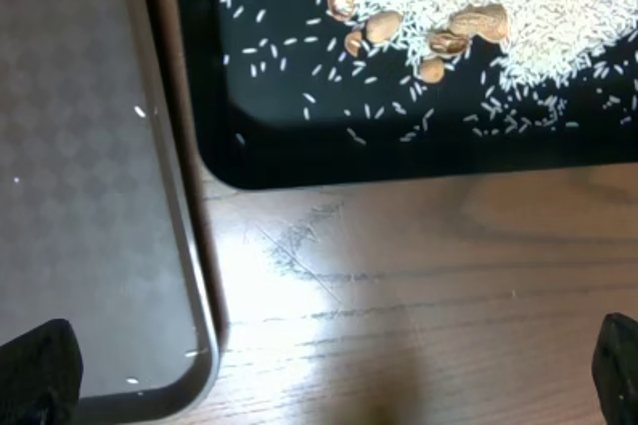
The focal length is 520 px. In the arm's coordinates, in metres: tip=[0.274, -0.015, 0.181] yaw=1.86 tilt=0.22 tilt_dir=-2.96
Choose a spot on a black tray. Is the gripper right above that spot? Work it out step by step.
Black tray: pixel (269, 148)
Going straight down, the gripper lands at: (319, 170)
Gap right in the image ≈ -0.027 m
Gap up in the image ≈ 0.007 m
Image right, in the arm's axes = (cos(yaw), sin(yaw)) = (cos(1.86), sin(1.86)) = (-0.285, 0.958)
Image up, in the arm's axes = (-sin(yaw), cos(yaw)) = (-0.958, -0.285)
Move = gap right * image right + gap up * image up = -0.027 * (-0.285, 0.958) + 0.007 * (-0.958, -0.285) = (0.001, -0.028) m
Goal = tip + move = (0.274, -0.015) + (0.001, -0.028) = (0.275, -0.043) m
Distance to move = sqrt(0.001^2 + (-0.028)^2) = 0.028 m
Lined up (within 0.02 m)? 0.028 >= 0.02, so no
